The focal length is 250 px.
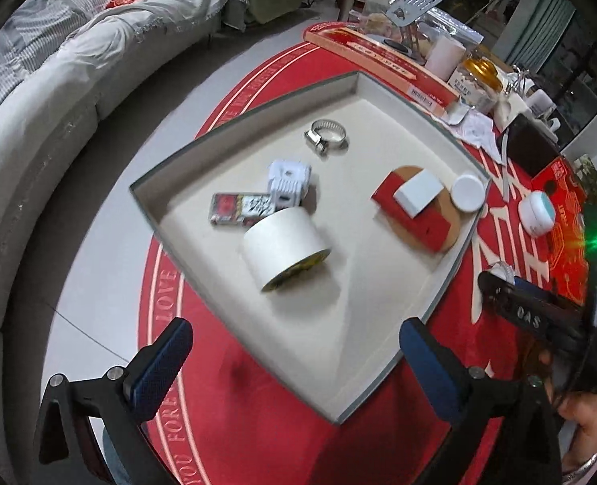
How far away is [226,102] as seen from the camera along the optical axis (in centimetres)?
23.8

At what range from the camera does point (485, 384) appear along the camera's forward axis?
0.053 meters

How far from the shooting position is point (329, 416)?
0.111m

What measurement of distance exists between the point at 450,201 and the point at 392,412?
18.8 centimetres

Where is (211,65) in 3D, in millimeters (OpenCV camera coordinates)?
(-437, -905, 957)

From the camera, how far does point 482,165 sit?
0.270 m

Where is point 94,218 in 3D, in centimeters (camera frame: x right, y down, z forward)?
(-64.6, -8.3, 58.2)

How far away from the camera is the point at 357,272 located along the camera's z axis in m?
0.176

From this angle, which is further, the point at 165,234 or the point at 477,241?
the point at 477,241

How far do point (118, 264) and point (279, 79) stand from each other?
2.027 feet

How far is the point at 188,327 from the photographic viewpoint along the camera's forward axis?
10.2cm

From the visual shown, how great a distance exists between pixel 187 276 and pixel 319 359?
9.9cm

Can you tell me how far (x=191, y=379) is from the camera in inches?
5.32

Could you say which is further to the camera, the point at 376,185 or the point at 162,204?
the point at 376,185

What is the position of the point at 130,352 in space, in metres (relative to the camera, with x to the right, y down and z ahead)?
(-0.432, 0.278, 0.480)

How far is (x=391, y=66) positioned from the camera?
29.9cm

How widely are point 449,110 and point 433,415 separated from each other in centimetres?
39.3

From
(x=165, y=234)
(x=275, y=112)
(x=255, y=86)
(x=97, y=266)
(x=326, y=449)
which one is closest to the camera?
(x=326, y=449)

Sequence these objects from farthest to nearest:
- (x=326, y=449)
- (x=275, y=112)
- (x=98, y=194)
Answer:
1. (x=98, y=194)
2. (x=275, y=112)
3. (x=326, y=449)

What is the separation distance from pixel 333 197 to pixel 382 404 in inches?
6.55

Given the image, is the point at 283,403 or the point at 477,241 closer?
the point at 283,403

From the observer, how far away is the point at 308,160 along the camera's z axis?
21.0 centimetres

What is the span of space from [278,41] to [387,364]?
1.718 meters
